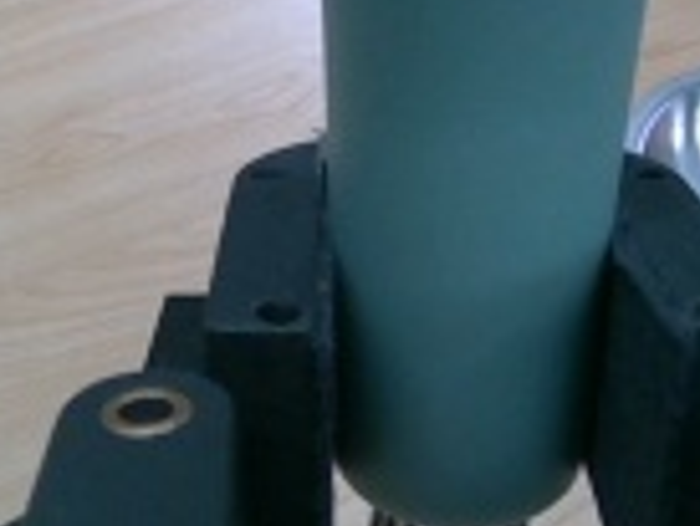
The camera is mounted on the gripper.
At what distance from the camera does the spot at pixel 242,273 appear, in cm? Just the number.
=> 8.3
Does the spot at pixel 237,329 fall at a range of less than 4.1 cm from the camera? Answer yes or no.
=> No
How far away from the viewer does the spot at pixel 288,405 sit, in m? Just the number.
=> 0.078
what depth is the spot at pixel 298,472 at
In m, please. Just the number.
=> 0.080
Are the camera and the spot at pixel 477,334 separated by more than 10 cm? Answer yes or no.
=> No
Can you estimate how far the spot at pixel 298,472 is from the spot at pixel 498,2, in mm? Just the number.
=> 35
